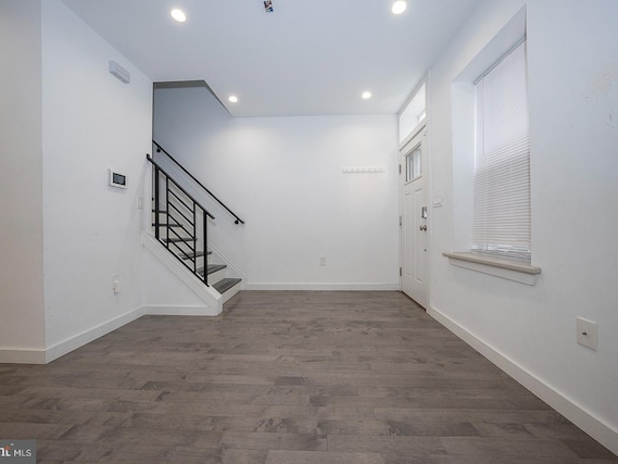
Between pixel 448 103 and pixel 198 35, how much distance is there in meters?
2.42

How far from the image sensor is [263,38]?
2.33 meters

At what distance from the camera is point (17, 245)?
1.81 meters

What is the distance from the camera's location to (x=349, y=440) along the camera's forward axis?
1.12 metres

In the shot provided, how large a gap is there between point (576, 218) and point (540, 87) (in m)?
0.77

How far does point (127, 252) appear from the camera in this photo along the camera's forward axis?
264 centimetres

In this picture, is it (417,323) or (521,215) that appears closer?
(521,215)

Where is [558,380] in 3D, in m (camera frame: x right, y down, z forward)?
(1.31, 0.78, 1.32)

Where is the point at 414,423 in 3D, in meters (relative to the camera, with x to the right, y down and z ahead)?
(0.51, 0.93, 1.22)

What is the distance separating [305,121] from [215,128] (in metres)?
1.46

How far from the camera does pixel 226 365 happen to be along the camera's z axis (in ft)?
5.77

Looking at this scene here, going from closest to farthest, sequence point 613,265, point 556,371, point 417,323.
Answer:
point 613,265
point 556,371
point 417,323

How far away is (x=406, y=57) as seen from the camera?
2.58 m

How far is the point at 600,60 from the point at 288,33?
2129 millimetres

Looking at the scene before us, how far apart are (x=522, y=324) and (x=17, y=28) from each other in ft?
13.1

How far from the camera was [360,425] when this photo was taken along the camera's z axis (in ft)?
3.96

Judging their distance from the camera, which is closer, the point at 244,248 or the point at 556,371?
the point at 556,371

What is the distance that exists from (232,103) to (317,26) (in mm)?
1831

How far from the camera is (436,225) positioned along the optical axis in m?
2.66

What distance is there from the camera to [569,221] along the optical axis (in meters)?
1.25

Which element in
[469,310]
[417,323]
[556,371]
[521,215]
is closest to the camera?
[556,371]

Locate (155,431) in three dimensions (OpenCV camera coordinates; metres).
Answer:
(-0.72, 0.93, 1.17)

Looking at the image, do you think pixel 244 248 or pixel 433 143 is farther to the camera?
pixel 244 248
